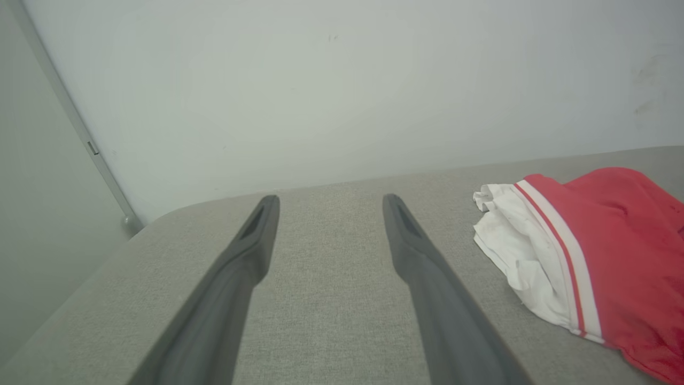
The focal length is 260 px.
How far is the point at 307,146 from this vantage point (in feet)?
2.19

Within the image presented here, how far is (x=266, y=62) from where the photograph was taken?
580 mm

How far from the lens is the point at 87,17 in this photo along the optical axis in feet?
1.74

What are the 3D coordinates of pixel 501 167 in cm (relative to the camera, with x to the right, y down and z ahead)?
(28.3, -3.1, 45.5)

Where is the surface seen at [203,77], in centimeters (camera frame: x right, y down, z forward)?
(-31.4, -24.7, 59.4)

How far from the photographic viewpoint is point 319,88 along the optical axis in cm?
60.4

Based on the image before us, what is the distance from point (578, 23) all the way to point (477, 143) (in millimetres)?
320

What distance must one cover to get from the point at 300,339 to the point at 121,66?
71.6cm

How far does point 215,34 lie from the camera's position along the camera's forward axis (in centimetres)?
55.4

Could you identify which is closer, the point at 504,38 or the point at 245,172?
the point at 504,38

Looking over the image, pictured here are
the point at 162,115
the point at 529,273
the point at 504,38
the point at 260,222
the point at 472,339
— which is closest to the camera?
the point at 472,339

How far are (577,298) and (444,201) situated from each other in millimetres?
192

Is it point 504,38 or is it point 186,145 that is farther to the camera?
point 186,145

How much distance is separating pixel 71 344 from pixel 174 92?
535 mm

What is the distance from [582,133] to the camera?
64.1 centimetres

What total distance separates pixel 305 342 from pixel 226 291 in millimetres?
186

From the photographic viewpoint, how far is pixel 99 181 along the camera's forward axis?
67.0 centimetres

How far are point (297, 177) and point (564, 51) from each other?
0.69 m

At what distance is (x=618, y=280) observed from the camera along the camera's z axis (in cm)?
18.4

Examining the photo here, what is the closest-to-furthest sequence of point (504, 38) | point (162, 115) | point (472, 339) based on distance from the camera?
point (472, 339), point (504, 38), point (162, 115)

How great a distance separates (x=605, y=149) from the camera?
65.6 cm

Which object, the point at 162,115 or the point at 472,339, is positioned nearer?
the point at 472,339

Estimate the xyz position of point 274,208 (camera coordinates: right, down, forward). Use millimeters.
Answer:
(-24, 9, 97)
